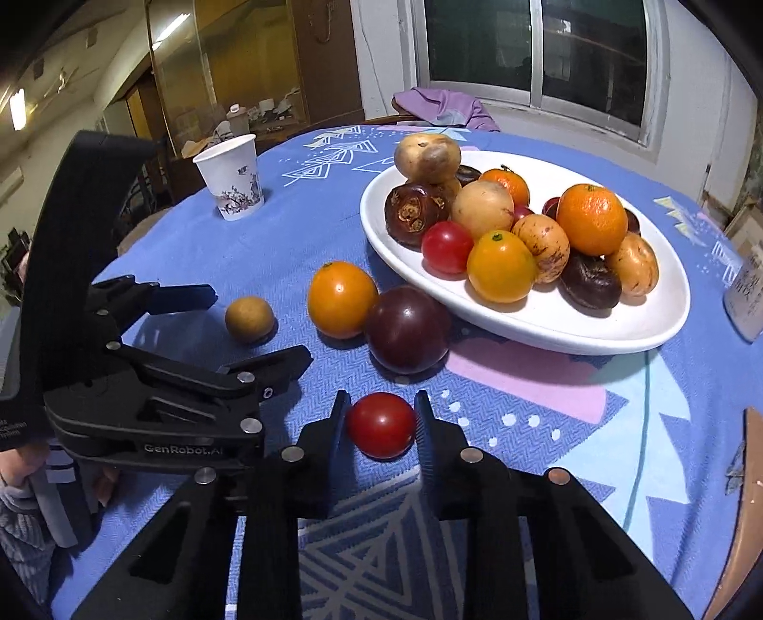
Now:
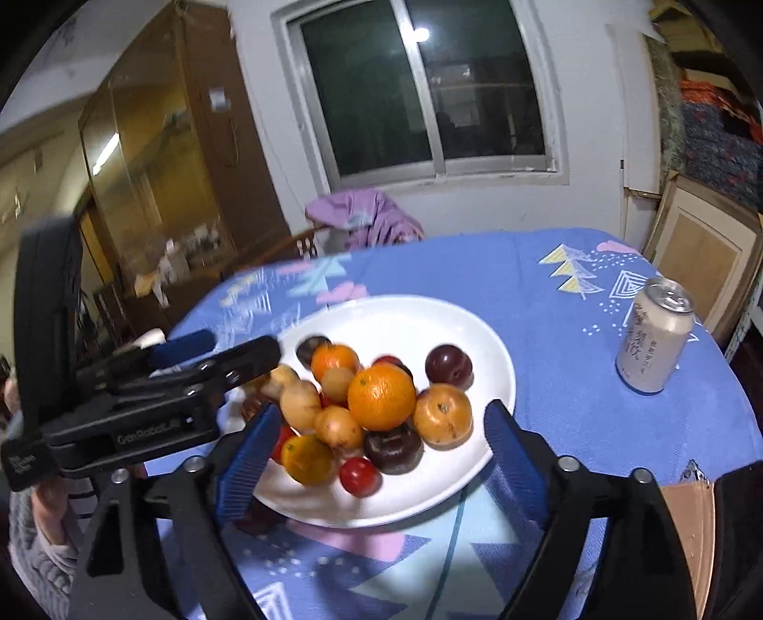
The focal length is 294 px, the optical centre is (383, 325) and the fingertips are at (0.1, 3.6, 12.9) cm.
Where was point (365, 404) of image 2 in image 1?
[588, 215]
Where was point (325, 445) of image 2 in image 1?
[532, 254]
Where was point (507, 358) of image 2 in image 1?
[670, 248]
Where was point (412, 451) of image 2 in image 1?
[616, 288]
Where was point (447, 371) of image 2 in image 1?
[634, 228]
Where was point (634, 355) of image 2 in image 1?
[745, 295]
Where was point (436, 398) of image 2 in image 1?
[635, 243]
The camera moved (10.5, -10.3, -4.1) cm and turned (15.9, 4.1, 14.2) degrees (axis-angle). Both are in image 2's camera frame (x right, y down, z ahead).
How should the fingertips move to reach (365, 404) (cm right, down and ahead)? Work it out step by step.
Match in image 1: (588, 215)
Lens distortion: too large to triangulate
Depth ≈ 19.0 cm
Right of the camera = (x - centre x) × depth / focal length = (365 - 383) × 19.0 / 294 = -1.2 cm
Down from the camera = (y - centre y) × depth / focal length = (404 - 325) × 19.0 / 294 = 5.1 cm
From the fingertips = (right, down, depth) - fingertips = (-1.2, 5.1, 19.0) - (0.1, 3.6, 12.9) = (-1.3, 1.5, 6.1) cm
Between the fingers? no
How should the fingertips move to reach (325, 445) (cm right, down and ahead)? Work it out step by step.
Match in image 1: (532, 254)
Lens distortion: too large to triangulate
Depth ≈ 19.7 cm
Right of the camera ≈ -4.2 cm
Down from the camera ≈ 8.7 cm
From the fingertips = (right, down, depth) - fingertips = (-4.2, 8.7, 19.7) - (0.1, 3.6, 12.9) = (-4.3, 5.1, 6.8) cm
Between the fingers? no
